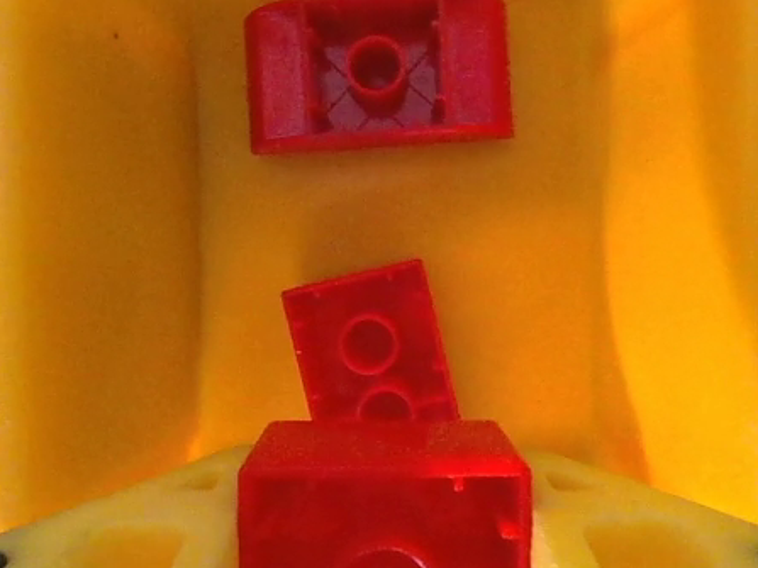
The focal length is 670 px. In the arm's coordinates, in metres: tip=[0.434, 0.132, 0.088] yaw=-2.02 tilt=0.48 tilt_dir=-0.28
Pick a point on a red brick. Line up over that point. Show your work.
Red brick: pixel (384, 521)
Spot straight below the gripper: (379, 483)
Error right in the image ≈ 0.002 m
Error up in the image ≈ 0.002 m
Image right, in the arm's axes = (cos(yaw), sin(yaw)) = (cos(-2.02), sin(-2.02)) = (-0.434, -0.901)
Image up, in the arm's axes = (-sin(yaw), cos(yaw)) = (0.901, -0.434)
Move = error right * image right + error up * image up = 0.002 * (-0.434, -0.901) + 0.002 * (0.901, -0.434) = (0.001, -0.003) m
Goal = tip + move = (0.434, 0.132) + (0.001, -0.003) = (0.435, 0.129) m
Distance to move = sqrt(0.001^2 + (-0.003)^2) = 0.003 m
Lined up before moving (within 0.02 m)? 0.003 < 0.02, so yes
